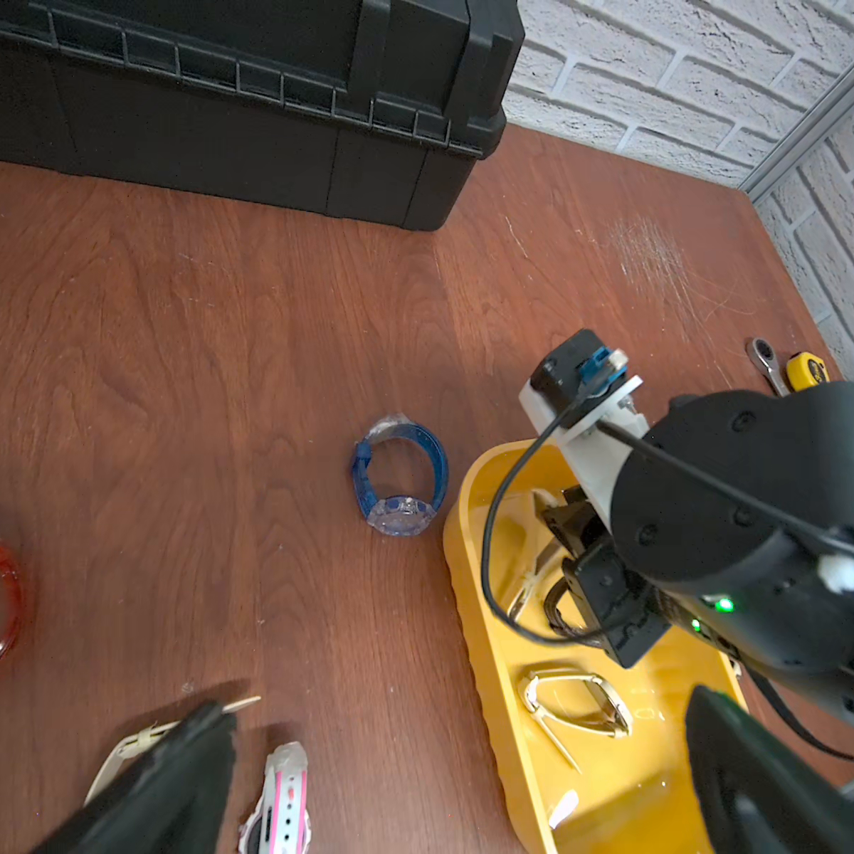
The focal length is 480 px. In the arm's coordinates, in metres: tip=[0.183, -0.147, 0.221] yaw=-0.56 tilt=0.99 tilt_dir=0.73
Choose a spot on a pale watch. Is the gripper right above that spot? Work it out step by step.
Pale watch: pixel (610, 713)
Going straight down, the gripper lands at: (324, 699)
Error right in the picture ≈ 0.188 m
Error up in the picture ≈ -0.010 m
Picture right, in the arm's axes = (cos(yaw), sin(yaw)) = (cos(-0.56), sin(-0.56)) = (0.847, -0.531)
Picture up, in the arm's axes = (-sin(yaw), cos(yaw)) = (0.531, 0.847)
Move = error right × picture right + error up × picture up = 0.188 × (0.847, -0.531) + (-0.010) × (0.531, 0.847) = (0.154, -0.108) m
New position = tip + move = (0.183, -0.147) + (0.154, -0.108) = (0.337, -0.255) m
Distance to move = √(0.154² + (-0.108)²) = 0.188 m
Lined up (within 0.02 m)? 0.188 ≥ 0.02, so no
